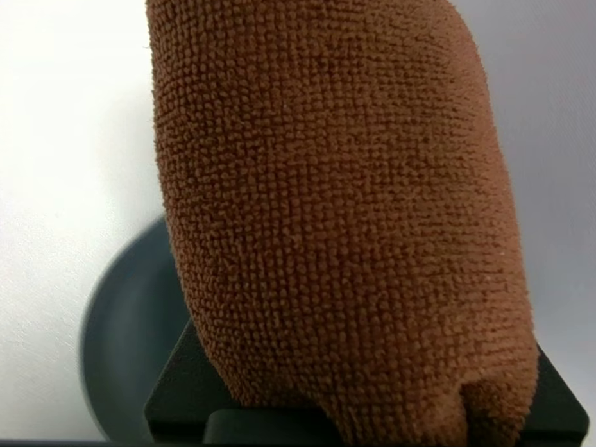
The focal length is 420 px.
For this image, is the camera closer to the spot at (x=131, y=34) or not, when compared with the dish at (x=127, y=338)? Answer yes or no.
no
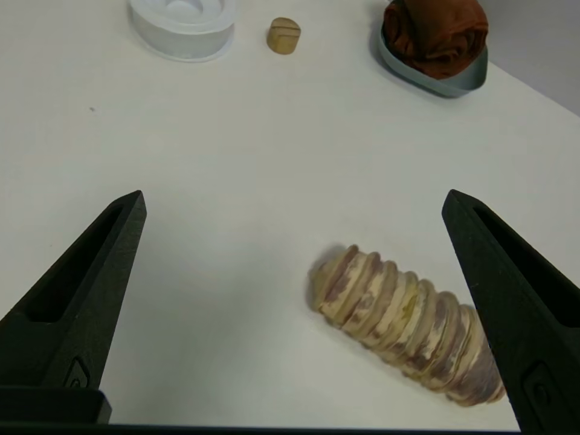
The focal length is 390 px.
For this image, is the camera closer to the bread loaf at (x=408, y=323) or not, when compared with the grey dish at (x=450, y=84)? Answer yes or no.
yes
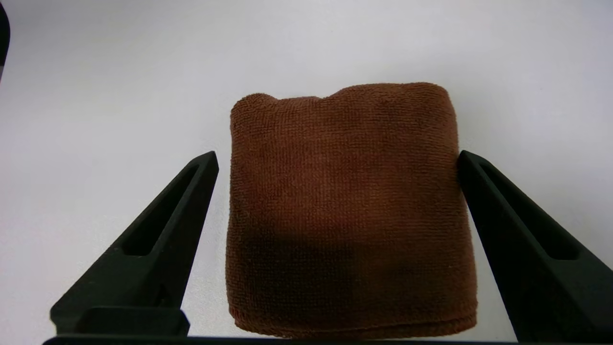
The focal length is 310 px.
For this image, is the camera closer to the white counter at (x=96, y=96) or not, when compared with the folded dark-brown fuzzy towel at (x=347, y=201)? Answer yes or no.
no
